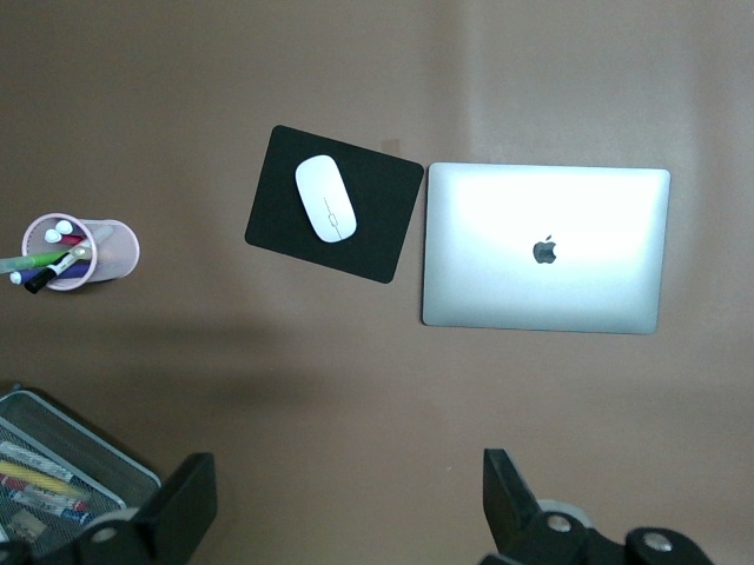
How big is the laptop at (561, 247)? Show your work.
Actual span ≈ 30.3 cm
Opposite edges: (425, 242), (663, 252)
Span in the image = √((663 − 425)² + (252 − 242)²) = 238 px
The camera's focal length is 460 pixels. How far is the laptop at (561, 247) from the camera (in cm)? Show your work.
Depth = focal length × actual span ÷ span in the image = 460 × 30.3 ÷ 238 = 58.6 cm
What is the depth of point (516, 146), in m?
0.584
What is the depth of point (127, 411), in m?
0.653
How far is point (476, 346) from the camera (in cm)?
61.1
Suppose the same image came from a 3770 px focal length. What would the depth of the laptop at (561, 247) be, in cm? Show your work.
Depth = focal length × actual span ÷ span in the image = 3770 × 30.3 ÷ 238 = 480.0 cm
